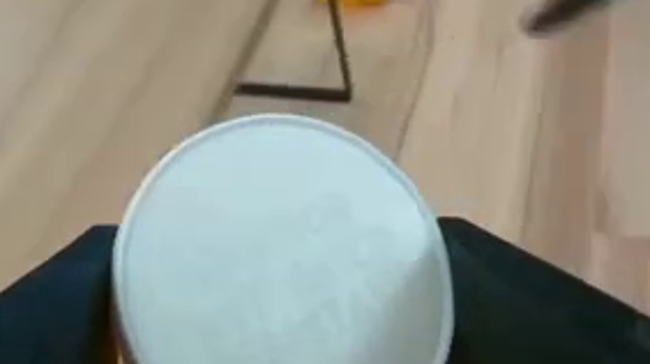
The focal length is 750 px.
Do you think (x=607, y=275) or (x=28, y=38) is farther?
(x=607, y=275)

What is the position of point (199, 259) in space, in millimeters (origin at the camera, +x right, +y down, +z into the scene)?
(-15, 9, 89)

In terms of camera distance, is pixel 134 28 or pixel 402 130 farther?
pixel 402 130

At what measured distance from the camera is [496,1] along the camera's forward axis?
570 mm

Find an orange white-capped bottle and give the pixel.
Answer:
[282, 293]

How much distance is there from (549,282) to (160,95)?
26.5 cm

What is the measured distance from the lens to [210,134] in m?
0.10

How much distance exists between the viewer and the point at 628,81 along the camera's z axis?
19.68 inches

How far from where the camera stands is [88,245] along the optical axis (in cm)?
9.4

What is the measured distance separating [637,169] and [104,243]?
16.30 inches

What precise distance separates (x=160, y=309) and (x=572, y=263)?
36.8cm

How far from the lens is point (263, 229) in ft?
0.30

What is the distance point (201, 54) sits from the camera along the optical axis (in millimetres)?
346

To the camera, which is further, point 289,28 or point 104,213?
point 289,28

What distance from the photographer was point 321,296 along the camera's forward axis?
92 mm

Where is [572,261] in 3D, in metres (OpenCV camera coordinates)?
(0.128, 0.041, 0.424)

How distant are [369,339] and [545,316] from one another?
0.069 feet

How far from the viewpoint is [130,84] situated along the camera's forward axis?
1.109ft
